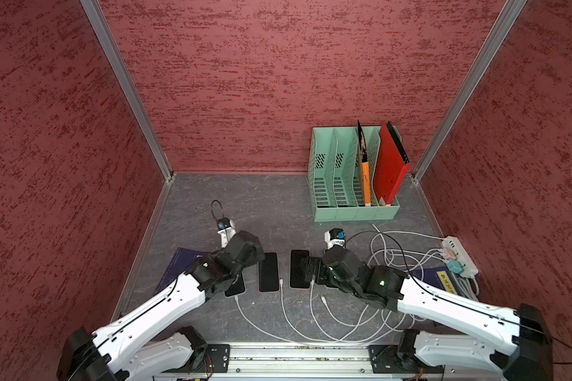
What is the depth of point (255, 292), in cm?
88.0
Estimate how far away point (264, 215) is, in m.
1.090
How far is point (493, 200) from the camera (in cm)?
83.7
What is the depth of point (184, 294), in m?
0.496
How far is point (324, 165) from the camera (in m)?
1.171
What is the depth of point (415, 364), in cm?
65.1
